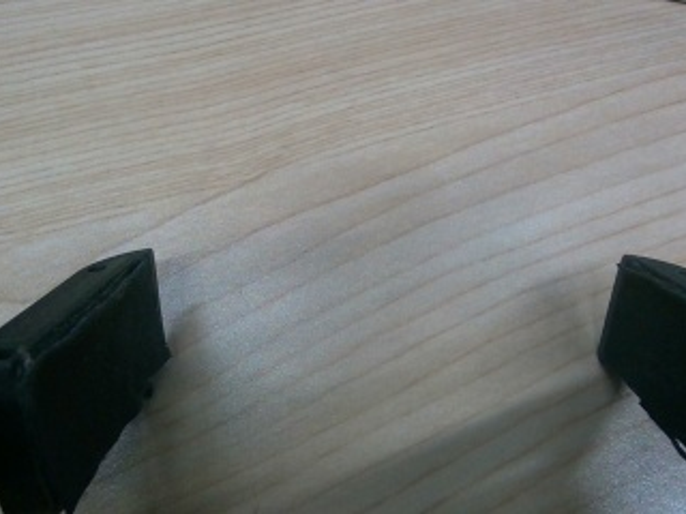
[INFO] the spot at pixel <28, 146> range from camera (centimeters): 12
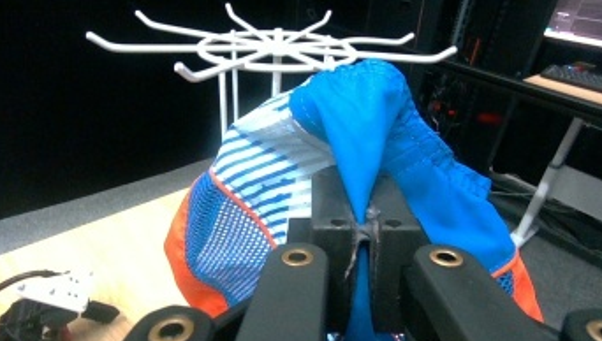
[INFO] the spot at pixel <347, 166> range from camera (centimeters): 10
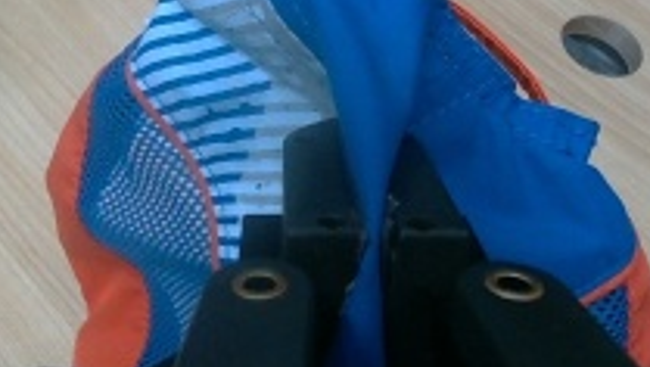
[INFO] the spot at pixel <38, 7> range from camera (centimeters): 38
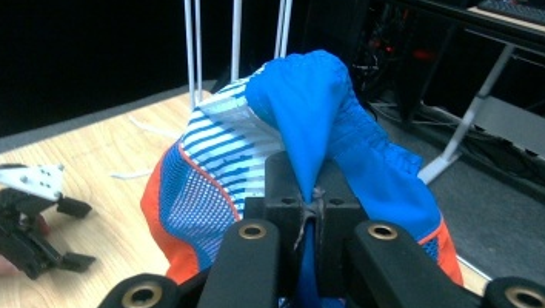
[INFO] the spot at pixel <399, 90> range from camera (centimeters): 202
